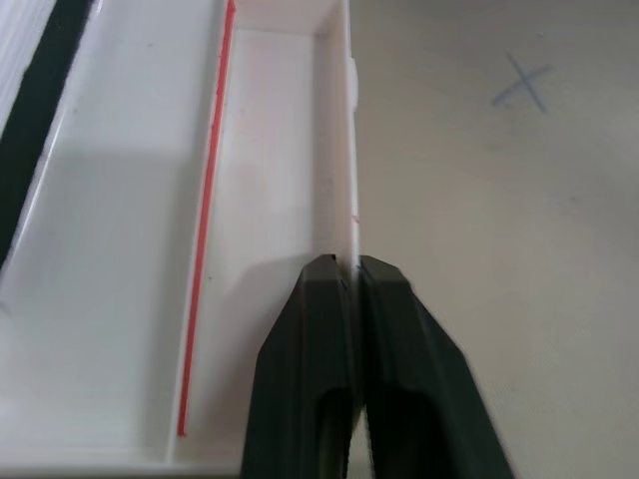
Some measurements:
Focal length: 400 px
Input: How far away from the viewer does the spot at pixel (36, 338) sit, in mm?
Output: 92 mm
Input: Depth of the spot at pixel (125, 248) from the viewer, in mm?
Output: 103 mm
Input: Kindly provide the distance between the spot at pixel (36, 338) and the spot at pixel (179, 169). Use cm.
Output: 5.6 cm
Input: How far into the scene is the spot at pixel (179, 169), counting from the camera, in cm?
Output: 11.5 cm
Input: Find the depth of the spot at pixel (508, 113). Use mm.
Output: 138 mm
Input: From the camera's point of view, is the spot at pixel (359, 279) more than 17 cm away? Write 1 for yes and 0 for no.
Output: 0
